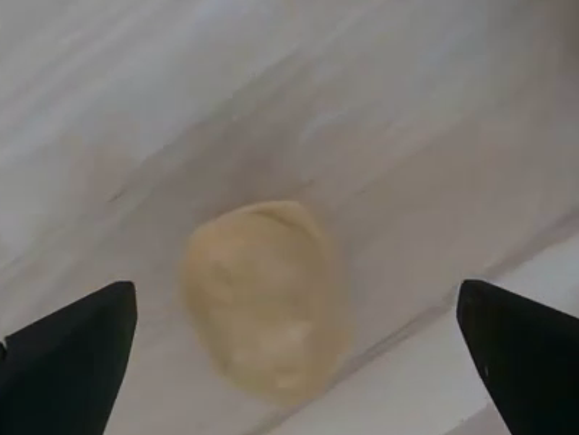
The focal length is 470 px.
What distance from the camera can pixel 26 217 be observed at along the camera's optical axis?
13.4 cm

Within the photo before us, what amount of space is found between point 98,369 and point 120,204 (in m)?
0.063

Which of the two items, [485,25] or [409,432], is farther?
[409,432]

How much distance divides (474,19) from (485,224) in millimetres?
63

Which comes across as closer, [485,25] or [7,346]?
[7,346]

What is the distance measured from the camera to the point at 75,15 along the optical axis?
124 mm

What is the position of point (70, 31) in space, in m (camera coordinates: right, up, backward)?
(-0.060, 0.051, -0.125)

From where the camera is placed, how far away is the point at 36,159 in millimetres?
131

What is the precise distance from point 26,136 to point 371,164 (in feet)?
0.334

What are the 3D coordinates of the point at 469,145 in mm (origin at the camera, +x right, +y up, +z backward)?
(56, 22, -150)

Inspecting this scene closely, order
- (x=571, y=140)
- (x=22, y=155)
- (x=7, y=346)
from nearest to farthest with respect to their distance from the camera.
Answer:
(x=7, y=346)
(x=22, y=155)
(x=571, y=140)

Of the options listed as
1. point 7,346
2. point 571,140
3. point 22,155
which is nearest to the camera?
point 7,346

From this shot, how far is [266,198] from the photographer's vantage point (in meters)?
0.144

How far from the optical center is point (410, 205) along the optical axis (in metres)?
0.151

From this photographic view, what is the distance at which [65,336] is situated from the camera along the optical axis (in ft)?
0.243

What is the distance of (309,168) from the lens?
14.3 cm

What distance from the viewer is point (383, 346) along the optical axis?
0.529 ft

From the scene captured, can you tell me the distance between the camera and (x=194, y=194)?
0.140 meters

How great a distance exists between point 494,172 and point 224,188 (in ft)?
0.281

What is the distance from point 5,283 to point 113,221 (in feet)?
0.128

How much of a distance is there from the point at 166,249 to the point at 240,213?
0.026 meters

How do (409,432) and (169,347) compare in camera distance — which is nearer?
(169,347)

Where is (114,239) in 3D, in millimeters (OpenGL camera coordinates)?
(-53, -7, -139)
